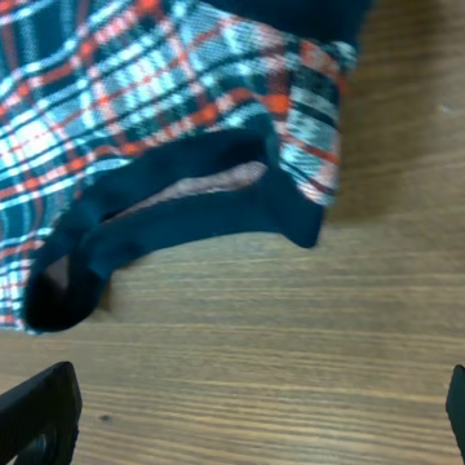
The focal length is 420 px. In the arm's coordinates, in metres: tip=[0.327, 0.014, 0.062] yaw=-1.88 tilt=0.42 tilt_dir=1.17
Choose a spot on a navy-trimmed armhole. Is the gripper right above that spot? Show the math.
Navy-trimmed armhole: at (268, 207)
Where the gripper would land: (355, 256)
Offset right in the picture ≈ -0.032 m
Offset up in the picture ≈ 0.018 m
Picture right, in the arm's axes = (cos(yaw), sin(yaw)) = (cos(-1.88), sin(-1.88)) = (-0.304, -0.953)
Picture up, in the arm's axes = (-sin(yaw), cos(yaw)) = (0.953, -0.304)
Move = offset right × picture right + offset up × picture up = -0.032 × (-0.304, -0.953) + 0.018 × (0.953, -0.304) = (0.027, 0.025) m
Target = tip + move = (0.327, 0.014) + (0.027, 0.025) = (0.354, 0.039) m
Length of the move = √(0.027² + 0.025²) = 0.037 m
Lined up (within 0.02 m)? 0.037 ≥ 0.02, so no
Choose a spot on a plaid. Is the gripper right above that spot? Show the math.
Plaid: at (43, 88)
Where the gripper would land: (355, 256)
Offset right in the picture ≈ -0.135 m
Offset up in the picture ≈ 0.057 m
Picture right, in the arm's axes = (cos(yaw), sin(yaw)) = (cos(-1.88), sin(-1.88)) = (-0.304, -0.953)
Picture up, in the arm's axes = (-sin(yaw), cos(yaw)) = (0.953, -0.304)
Move = offset right × picture right + offset up × picture up = -0.135 × (-0.304, -0.953) + 0.057 × (0.953, -0.304) = (0.095, 0.111) m
Target = tip + move = (0.327, 0.014) + (0.095, 0.111) = (0.422, 0.125) m
Length of the move = √(0.095² + 0.111²) = 0.146 m
Lined up (within 0.02 m)? 0.146 ≥ 0.02, so no
